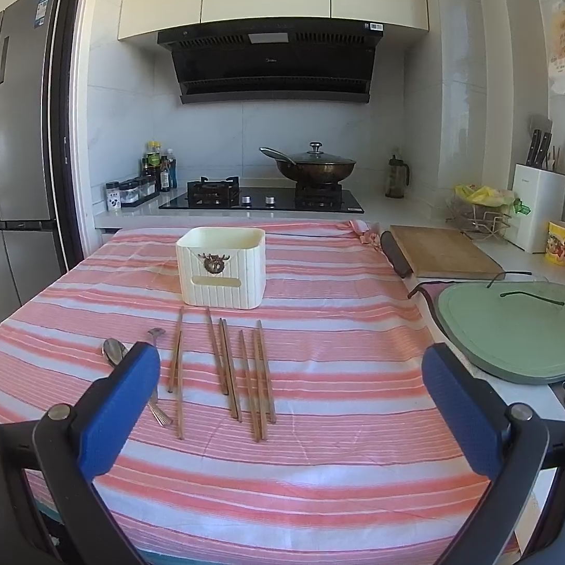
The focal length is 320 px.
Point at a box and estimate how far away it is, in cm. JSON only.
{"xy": [221, 263], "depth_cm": 56.8}
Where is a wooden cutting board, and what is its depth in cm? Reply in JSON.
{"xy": [434, 252], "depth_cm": 68.4}
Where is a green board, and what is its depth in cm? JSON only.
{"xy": [521, 338], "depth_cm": 36.6}
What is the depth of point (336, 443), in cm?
31.5
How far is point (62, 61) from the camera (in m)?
0.768
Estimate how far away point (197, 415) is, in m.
0.348
